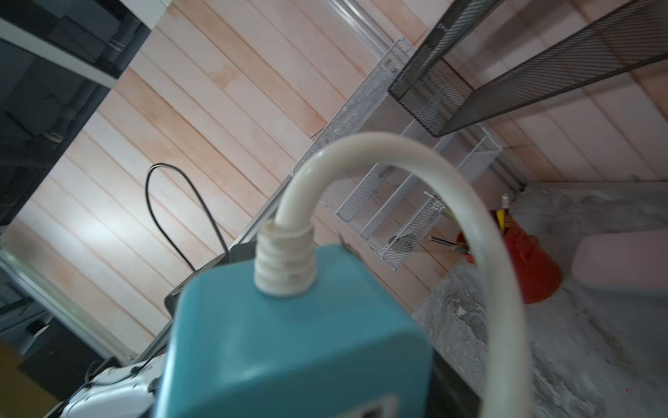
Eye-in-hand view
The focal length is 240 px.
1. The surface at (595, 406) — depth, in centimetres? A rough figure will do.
roughly 27 centimetres
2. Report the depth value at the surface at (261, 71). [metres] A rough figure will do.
roughly 0.57 metres
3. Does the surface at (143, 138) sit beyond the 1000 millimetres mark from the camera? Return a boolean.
false
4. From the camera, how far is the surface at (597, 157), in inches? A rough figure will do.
roughly 17 inches
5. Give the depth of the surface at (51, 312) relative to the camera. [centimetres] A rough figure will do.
roughly 56 centimetres
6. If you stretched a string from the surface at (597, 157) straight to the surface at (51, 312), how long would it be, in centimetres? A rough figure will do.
roughly 124 centimetres
